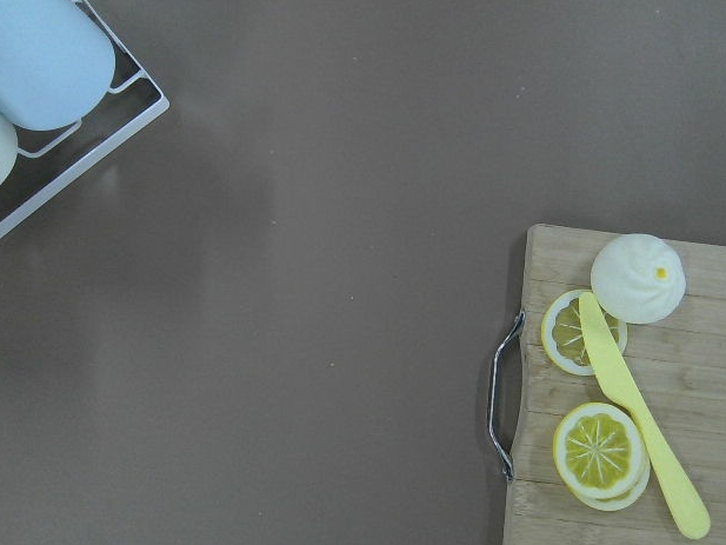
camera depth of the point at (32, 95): 0.285 meters
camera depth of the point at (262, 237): 0.388 meters
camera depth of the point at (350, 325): 0.381 meters
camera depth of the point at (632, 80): 0.415 meters
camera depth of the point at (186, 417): 0.368 meters
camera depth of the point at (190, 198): 0.390 meters
